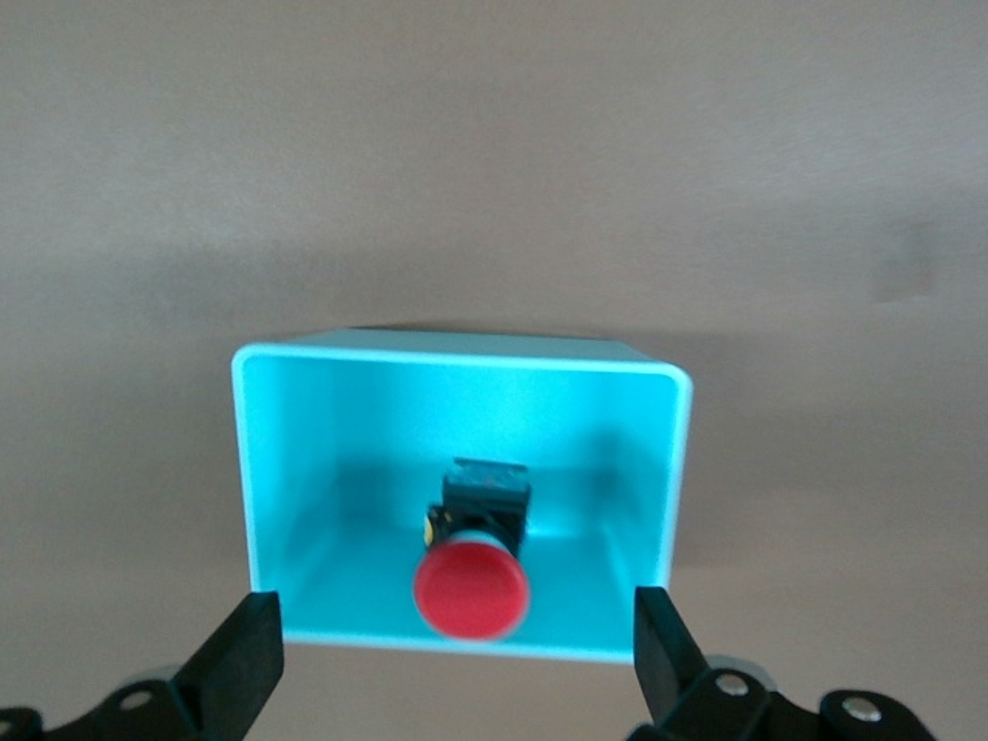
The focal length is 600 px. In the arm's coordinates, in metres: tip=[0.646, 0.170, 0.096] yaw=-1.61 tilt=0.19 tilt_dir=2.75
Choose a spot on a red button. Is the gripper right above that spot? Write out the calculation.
Red button: pixel (471, 588)
Spot straight below the gripper: (473, 539)
Gap right in the image ≈ -0.001 m
Gap up in the image ≈ -0.016 m
Image right, in the arm's axes = (cos(yaw), sin(yaw)) = (cos(-1.61), sin(-1.61)) = (-0.039, -0.999)
Image up, in the arm's axes = (-sin(yaw), cos(yaw)) = (0.999, -0.039)
Move = gap right × image right + gap up × image up = -0.001 × (-0.039, -0.999) + (-0.016) × (0.999, -0.039) = (-0.016, 0.002) m
New position = tip + move = (0.646, 0.170) + (-0.016, 0.002) = (0.630, 0.172) m
Distance to move = √((-0.016)² + 0.002²) = 0.016 m
Lined up (within 0.02 m)? 0.016 < 0.02, so yes
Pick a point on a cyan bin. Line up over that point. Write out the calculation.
Cyan bin: pixel (463, 358)
Spot straight below the gripper: (473, 539)
Gap right in the image ≈ -0.003 m
Gap up in the image ≈ 0.058 m
Image right, in the arm's axes = (cos(yaw), sin(yaw)) = (cos(-1.61), sin(-1.61)) = (-0.039, -0.999)
Image up, in the arm's axes = (-sin(yaw), cos(yaw)) = (0.999, -0.039)
Move = gap right × image right + gap up × image up = -0.003 × (-0.039, -0.999) + 0.058 × (0.999, -0.039) = (0.058, 0.001) m
New position = tip + move = (0.646, 0.170) + (0.058, 0.001) = (0.704, 0.171) m
Distance to move = √(0.058² + 0.001²) = 0.058 m
Lined up before moving (within 0.02 m)? 0.058 ≥ 0.02, so no
